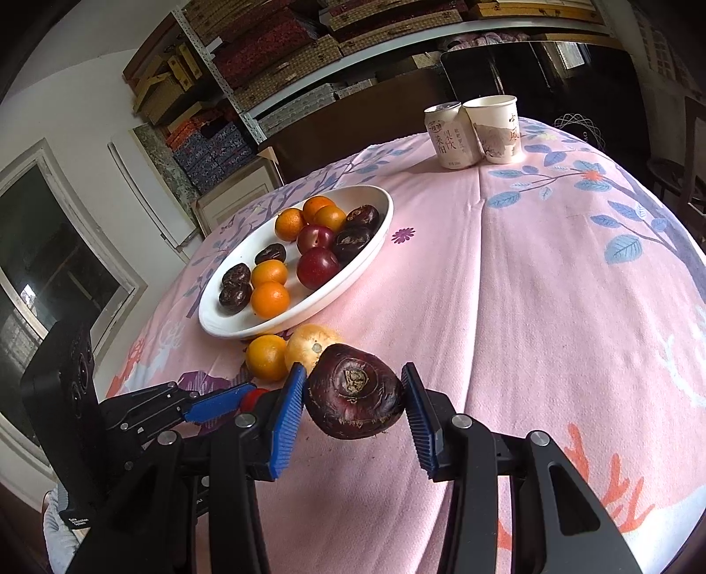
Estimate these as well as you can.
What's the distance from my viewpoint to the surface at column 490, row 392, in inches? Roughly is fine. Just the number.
5
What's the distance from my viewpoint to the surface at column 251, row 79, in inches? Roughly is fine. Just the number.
34
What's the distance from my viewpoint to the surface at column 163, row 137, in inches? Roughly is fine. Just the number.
46
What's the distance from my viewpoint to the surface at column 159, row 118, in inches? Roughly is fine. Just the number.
40
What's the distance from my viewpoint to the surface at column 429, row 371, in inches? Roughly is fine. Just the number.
6
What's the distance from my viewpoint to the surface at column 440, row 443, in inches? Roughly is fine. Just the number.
3
